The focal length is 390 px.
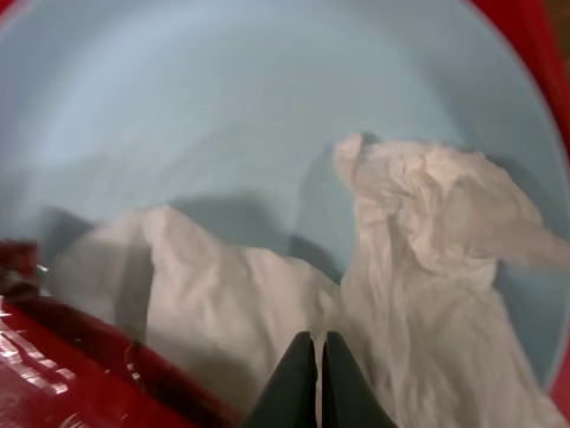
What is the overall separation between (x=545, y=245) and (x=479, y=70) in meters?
0.055

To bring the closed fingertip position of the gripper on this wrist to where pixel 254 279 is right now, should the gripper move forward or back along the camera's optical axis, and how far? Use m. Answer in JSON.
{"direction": "forward", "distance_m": 0.019}

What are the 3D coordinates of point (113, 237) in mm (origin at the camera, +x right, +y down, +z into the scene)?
(-52, 7, 124)

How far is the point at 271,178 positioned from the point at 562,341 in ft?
0.322

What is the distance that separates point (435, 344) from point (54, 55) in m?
0.140

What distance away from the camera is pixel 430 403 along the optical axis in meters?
0.097

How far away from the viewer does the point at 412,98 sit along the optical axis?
0.121 m

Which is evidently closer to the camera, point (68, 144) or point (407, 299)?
point (407, 299)

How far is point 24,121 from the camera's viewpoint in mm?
126

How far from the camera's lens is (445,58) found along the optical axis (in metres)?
0.115

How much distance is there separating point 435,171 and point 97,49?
112mm

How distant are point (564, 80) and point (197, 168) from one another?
0.118 meters

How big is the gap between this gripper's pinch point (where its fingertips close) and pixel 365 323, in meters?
0.020

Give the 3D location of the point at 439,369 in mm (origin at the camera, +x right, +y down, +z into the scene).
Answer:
(42, 42, 100)

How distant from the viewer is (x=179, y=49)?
0.127 meters

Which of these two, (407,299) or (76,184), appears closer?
(407,299)

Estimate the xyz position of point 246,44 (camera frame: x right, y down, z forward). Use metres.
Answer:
(-0.012, -0.055, 0.126)

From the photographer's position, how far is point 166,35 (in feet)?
0.413

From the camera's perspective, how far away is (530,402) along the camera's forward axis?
9.3cm

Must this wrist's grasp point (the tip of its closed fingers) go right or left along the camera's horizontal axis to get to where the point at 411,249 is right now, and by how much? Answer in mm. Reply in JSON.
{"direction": "right", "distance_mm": 30}

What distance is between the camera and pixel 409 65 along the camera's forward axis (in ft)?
0.393

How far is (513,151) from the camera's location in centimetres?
11.0

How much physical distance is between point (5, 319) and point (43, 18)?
3.28 inches

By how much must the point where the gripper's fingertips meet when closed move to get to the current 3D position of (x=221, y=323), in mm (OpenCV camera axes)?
(-25, -4, 12)
